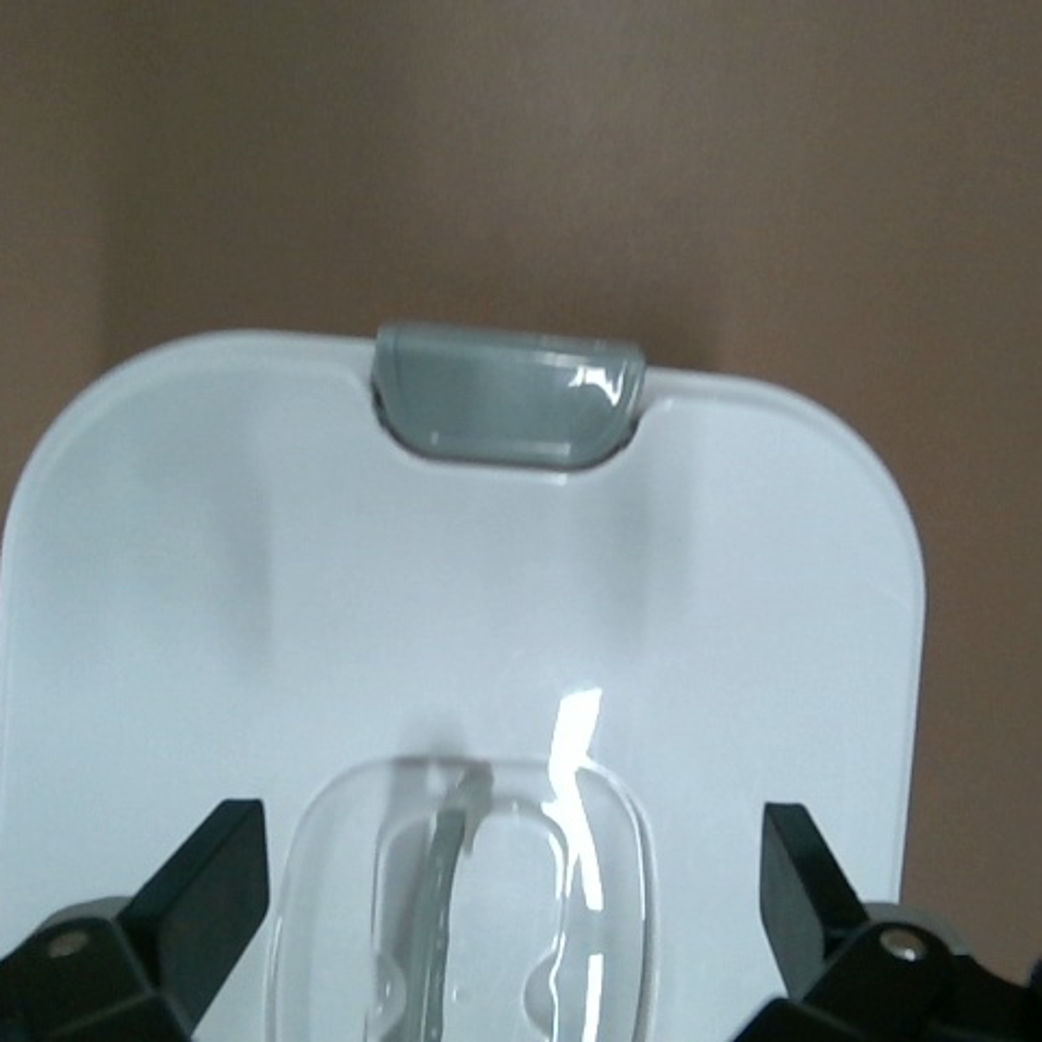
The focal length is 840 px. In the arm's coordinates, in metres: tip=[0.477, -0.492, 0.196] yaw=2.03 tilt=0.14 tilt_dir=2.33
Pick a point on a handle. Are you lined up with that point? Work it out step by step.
Handle: at (441, 923)
Spot straight below the gripper: (500, 767)
Offset right in the image ~ -0.015 m
Offset up in the image ~ -0.040 m
Image right, in the arm's axes = (cos(yaw), sin(yaw)) = (cos(2.03), sin(2.03)) = (-0.443, 0.896)
Image up, in the arm's axes = (-sin(yaw), cos(yaw)) = (-0.896, -0.443)
Move = offset right * image right + offset up * image up = -0.015 * (-0.443, 0.896) + (-0.040) * (-0.896, -0.443) = (0.042, 0.004) m
Goal = tip + move = (0.477, -0.492) + (0.042, 0.004) = (0.519, -0.488) m
Length of the move = sqrt(0.042**2 + 0.004**2) = 0.042 m
Lined up (within 0.02 m)? 0.042 >= 0.02, so no
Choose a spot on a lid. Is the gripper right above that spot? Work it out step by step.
Lid: at (192, 565)
Spot straight below the gripper: (500, 767)
Offset right in the image ~ -0.073 m
Offset up in the image ~ 0.054 m
Image right, in the arm's axes = (cos(yaw), sin(yaw)) = (cos(2.03), sin(2.03)) = (-0.443, 0.896)
Image up, in the arm's axes = (-sin(yaw), cos(yaw)) = (-0.896, -0.443)
Move = offset right * image right + offset up * image up = -0.073 * (-0.443, 0.896) + 0.054 * (-0.896, -0.443) = (-0.016, -0.089) m
Goal = tip + move = (0.477, -0.492) + (-0.016, -0.089) = (0.461, -0.581) m
Length of the move = sqrt((-0.016)**2 + (-0.089)**2) = 0.090 m
Lined up (within 0.02 m)? 0.090 >= 0.02, so no
